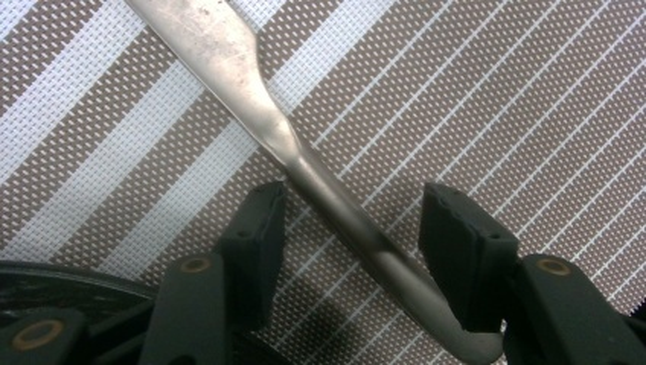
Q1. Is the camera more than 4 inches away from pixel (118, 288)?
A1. No.

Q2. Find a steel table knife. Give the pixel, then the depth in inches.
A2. (229, 52), 3.7 inches

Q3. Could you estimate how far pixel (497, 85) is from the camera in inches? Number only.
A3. 4.4

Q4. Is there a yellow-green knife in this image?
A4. No.

